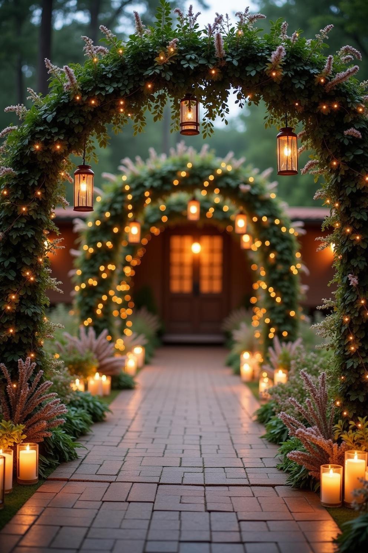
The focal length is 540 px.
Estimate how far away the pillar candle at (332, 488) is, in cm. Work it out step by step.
Edge pixels: (332, 464), (332, 506)
Real size ~ 32.1 cm
Size in the image = 506 - 464 = 42 px
Distance from the camera = focal length * real size / size in the image = 540 * 32.1 / 42 = 412.7 cm
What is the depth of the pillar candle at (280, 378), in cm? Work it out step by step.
Edge pixels: (277, 368), (277, 385)
Real size ~ 21.5 cm
Size in the image = 385 - 368 = 17 px
Distance from the camera = focal length * real size / size in the image = 540 * 21.5 / 17 = 682.9 cm
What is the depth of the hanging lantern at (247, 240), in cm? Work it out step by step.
Edge pixels: (246, 233), (246, 249)
Real size ~ 32.9 cm
Size in the image = 249 - 233 = 16 px
Distance from the camera = focal length * real size / size in the image = 540 * 32.9 / 16 = 1110.4 cm
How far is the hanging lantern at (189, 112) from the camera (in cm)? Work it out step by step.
Edge pixels: (189, 93), (189, 135)
Real size ~ 37.4 cm
Size in the image = 135 - 93 = 42 px
Distance from the camera = focal length * real size / size in the image = 540 * 37.4 / 42 = 480.9 cm
